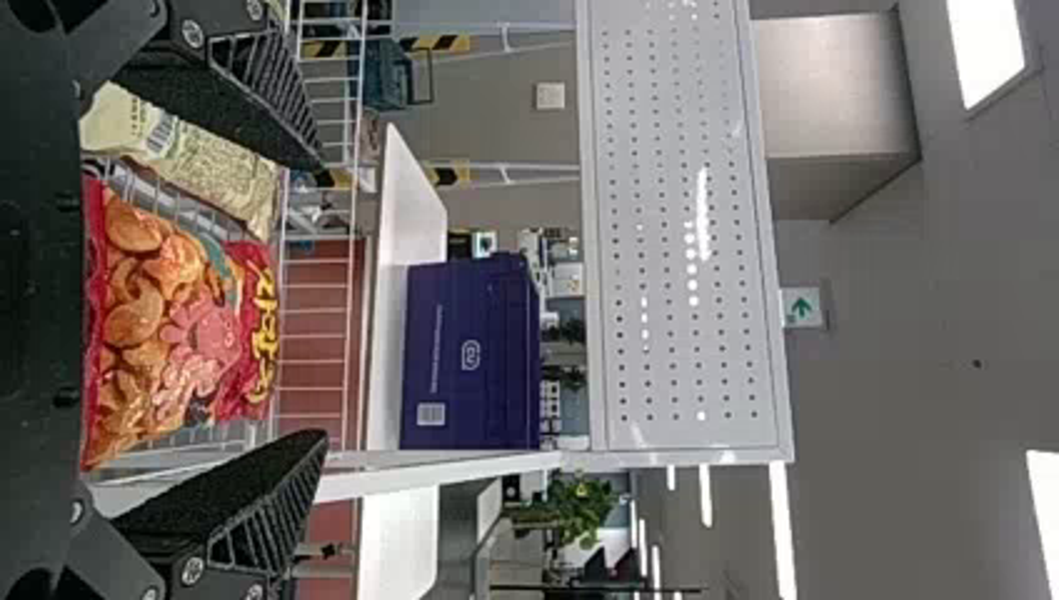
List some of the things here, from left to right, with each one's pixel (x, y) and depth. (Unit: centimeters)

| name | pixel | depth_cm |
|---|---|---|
| red snack bag | [168, 303] | 35.7 |
| beige snack bag | [188, 156] | 41.7 |
| dark blue box | [473, 326] | 139.7 |
| white perforated metal panel | [683, 268] | 54.5 |
| green exit sign | [802, 308] | 310.4 |

